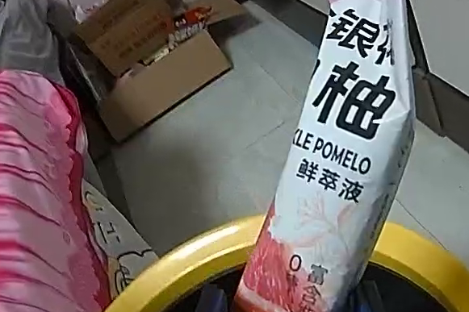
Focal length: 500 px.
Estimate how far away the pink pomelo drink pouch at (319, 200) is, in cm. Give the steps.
True size ≈ 2.5 cm
Edges: (276, 188), (385, 219)
Size in pixels = √((385 - 276)² + (219 - 188)²) = 113 px
Depth = focal length × true size / size in pixels = 500 × 2.5 / 113 = 11.1 cm
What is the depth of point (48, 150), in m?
0.66
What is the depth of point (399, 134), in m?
0.10
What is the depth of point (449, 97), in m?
0.86
